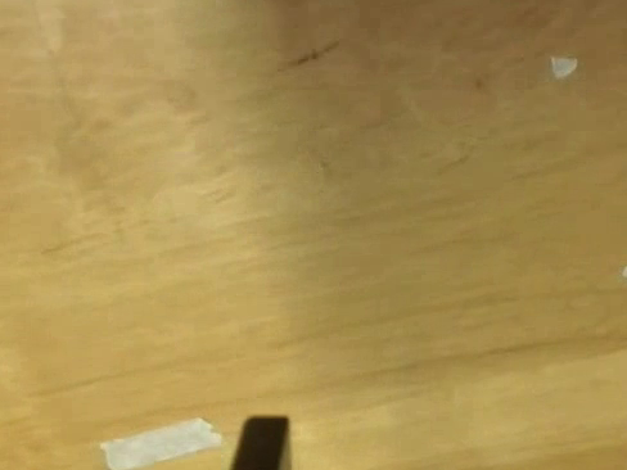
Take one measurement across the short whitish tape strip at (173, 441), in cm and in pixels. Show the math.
Physical size ≈ 4.1 cm
Endpoints: (104, 460), (215, 431)
Size in pixels = √((215 - 104)² + (460 - 431)²) = 115 px
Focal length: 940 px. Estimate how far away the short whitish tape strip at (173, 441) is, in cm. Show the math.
Distance = focal length × physical size / size in pixels = 940 × 4.1 / 115 = 33.5 cm
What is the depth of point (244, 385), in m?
0.33
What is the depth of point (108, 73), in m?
0.27
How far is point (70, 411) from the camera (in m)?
0.33
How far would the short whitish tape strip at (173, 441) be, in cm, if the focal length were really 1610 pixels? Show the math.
Distance = focal length × physical size / size in pixels = 1610 × 4.1 / 115 = 57.4 cm
